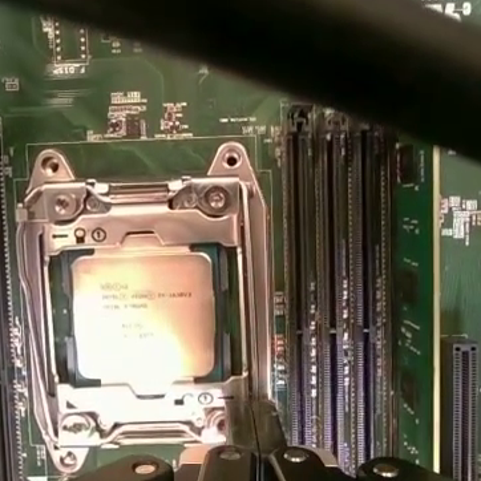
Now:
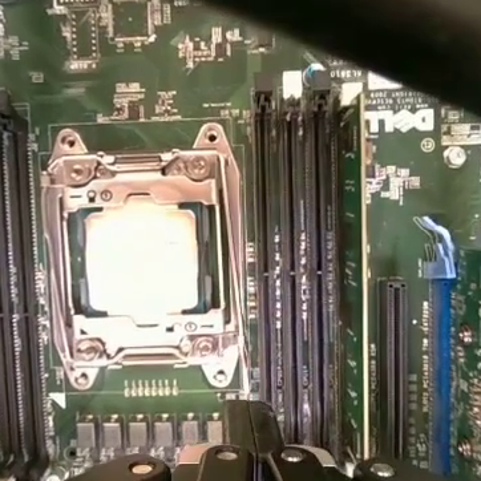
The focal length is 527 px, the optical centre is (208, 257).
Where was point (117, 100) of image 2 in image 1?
[112, 113]
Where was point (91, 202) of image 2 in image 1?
[79, 243]
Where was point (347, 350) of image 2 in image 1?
[401, 426]
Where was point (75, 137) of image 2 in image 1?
[58, 160]
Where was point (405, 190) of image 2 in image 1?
[472, 227]
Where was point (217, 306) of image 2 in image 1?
[238, 372]
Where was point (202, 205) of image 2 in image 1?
[220, 246]
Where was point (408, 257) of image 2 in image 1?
[475, 309]
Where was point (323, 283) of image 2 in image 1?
[371, 343]
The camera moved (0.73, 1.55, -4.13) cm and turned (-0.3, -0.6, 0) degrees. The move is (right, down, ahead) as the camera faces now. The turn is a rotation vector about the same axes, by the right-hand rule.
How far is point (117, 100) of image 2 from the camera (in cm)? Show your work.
In image 1: (112, 113)
Lens distortion: small
With the camera's turn undone = (112, 113) rotated by (0.3, 0.6, 0) degrees = (118, 110)
Shift in y = 110 - 100 = 10 px
Pixels from centre = 110 - 257 = -147 px
Depth = (focal length × move down - pixels from centre × move ahead) / shift = (527 × 1.55 - (-147) × (-4.13)) / 10 = (816.85 - 607.11) / 10 = 209.74 / 10 = 21.0 cm
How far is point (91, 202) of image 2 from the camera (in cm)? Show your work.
In image 1: (79, 243)
Lens distortion: small
With the camera's turn undone = (79, 243) rotated by (0.3, 0.6, 0) degrees = (85, 240)
Shift in y = 240 - 202 = 38 px
Pixels from centre = 240 - 257 = -17 px
Depth = (focal length × move down - pixels from centre × move ahead) / shift = (527 × 1.55 - (-17) × (-4.13)) / 38 = (816.85 - 70.21) / 38 = 746.64 / 38 = 19.6 cm
